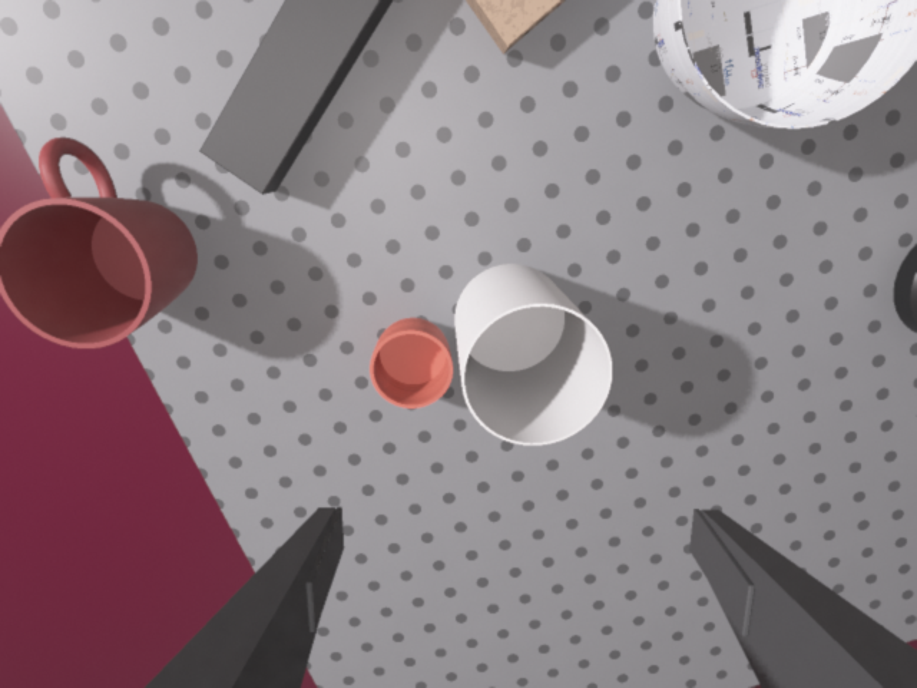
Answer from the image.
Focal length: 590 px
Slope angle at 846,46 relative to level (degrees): 75
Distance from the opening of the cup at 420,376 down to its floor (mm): 36
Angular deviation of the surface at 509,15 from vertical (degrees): 90
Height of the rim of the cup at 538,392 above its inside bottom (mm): 118
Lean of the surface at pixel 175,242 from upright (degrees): 5
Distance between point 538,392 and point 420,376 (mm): 95
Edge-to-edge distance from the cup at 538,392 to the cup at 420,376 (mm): 7
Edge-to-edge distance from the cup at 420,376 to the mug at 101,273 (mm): 132
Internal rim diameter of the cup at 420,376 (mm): 52
